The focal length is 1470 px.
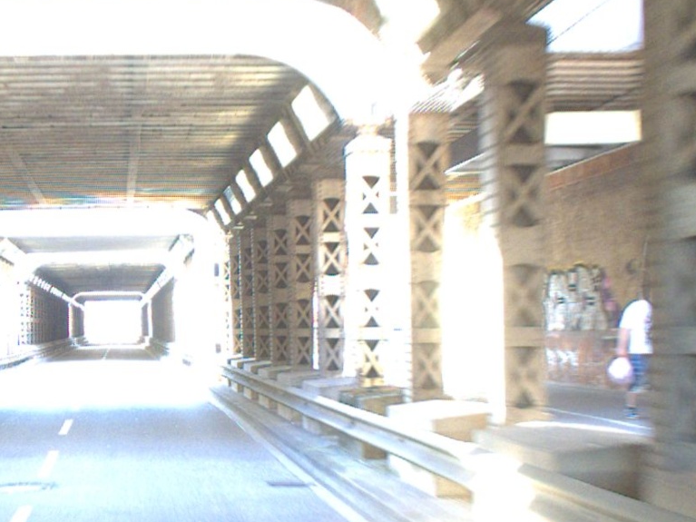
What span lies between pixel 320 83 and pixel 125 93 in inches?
158

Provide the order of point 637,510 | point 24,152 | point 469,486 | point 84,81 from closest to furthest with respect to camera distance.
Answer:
point 637,510 → point 469,486 → point 84,81 → point 24,152

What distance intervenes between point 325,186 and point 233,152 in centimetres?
796

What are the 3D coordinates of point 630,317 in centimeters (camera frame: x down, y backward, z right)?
(73, -2025, 374)

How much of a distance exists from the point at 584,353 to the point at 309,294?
7.20 m

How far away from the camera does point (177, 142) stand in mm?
27040

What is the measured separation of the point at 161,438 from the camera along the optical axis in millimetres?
20023

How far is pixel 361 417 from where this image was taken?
15692mm

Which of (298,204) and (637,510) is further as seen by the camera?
(298,204)

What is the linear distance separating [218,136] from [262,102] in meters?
3.95

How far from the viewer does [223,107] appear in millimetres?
22798

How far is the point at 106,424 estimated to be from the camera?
76.0 feet

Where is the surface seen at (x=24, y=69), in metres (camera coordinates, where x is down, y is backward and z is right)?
(-2.36, -18.62, -4.16)

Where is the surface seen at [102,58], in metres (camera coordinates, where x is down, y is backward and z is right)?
(-2.42, -18.18, -3.05)

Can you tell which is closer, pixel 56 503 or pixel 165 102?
pixel 56 503

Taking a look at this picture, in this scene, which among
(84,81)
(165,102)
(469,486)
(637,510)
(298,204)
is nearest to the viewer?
(637,510)

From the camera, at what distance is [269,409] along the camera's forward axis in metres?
23.9

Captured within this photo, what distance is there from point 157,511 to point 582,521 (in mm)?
5180

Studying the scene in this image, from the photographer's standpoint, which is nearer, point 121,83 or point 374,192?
point 374,192

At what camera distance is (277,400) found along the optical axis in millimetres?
25265

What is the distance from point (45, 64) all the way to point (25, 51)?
1028mm

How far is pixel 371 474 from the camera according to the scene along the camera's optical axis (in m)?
13.7

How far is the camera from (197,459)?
17381mm
